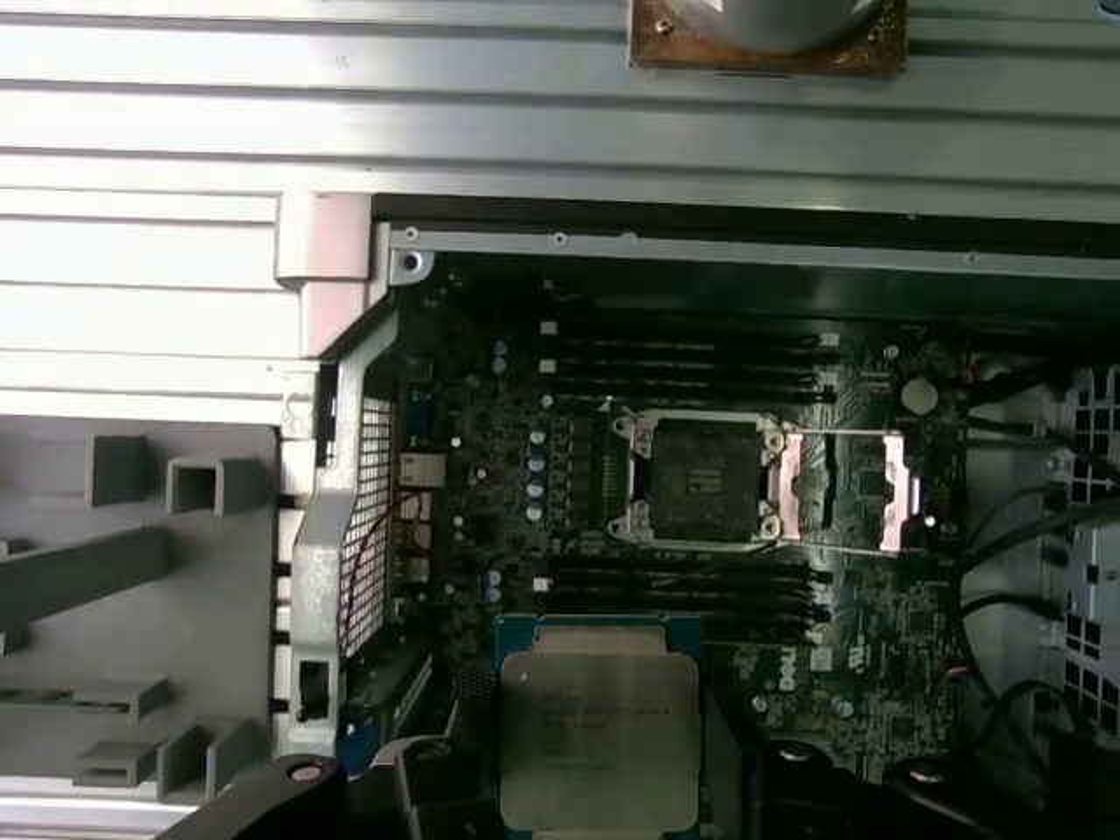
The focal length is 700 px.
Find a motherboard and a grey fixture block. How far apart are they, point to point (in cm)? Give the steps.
Motherboard: at (753, 476), depth ~ 37.5 cm
Grey fixture block: at (219, 485), depth ~ 35.8 cm
Offset in the image plane ~ 28.1 cm
Depth offset = 37.5 - 35.8 = 1.7 cm
Distance = sqrt(offset in the image plane**2 + depth offset**2) = sqrt(28.1**2 + 1.7**2) = 28.2 cm
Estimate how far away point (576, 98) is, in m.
0.40
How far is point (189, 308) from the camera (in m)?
0.41
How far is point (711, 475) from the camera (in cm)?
37.7
